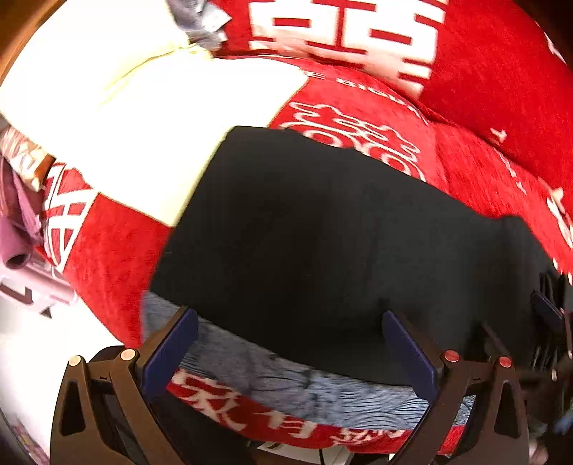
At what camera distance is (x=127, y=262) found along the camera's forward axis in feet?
0.483

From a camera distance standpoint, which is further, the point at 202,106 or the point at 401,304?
the point at 202,106

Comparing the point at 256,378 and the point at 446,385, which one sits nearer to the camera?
the point at 446,385

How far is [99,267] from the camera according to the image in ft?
0.485

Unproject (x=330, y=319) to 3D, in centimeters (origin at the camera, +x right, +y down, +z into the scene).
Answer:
(2.3, 4.2, 11.4)

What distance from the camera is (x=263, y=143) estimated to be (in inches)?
5.75

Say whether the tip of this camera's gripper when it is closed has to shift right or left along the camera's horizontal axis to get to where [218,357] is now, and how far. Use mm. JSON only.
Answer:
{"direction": "left", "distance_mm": 39}

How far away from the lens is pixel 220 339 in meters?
0.110

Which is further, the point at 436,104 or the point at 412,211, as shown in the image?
the point at 436,104

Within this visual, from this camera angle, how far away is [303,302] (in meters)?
0.117

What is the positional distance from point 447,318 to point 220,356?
0.149 m

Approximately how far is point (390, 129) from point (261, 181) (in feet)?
0.667

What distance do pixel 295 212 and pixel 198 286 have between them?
0.072 meters

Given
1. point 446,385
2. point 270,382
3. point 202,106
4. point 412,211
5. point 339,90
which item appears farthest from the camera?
point 339,90

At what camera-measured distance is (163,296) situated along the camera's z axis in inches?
4.41

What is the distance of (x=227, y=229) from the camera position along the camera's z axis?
0.128 m

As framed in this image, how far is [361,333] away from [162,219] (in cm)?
16.2

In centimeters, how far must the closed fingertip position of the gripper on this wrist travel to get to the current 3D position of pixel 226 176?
8.9

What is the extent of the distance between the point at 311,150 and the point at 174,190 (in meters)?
0.113

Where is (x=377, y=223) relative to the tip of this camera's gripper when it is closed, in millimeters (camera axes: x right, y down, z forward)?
(57, -47, 2)

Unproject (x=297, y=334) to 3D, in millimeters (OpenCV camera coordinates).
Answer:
(5, 49, 112)

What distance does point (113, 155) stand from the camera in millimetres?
177

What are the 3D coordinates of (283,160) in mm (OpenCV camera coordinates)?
(-3, -56, 142)

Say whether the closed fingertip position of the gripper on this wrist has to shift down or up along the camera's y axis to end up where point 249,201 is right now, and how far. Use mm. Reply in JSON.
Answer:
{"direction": "up", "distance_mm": 61}

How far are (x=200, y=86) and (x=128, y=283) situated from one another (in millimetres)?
252

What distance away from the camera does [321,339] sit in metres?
0.111

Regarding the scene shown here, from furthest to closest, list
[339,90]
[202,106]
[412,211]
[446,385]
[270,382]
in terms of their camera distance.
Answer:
[339,90] → [202,106] → [412,211] → [270,382] → [446,385]
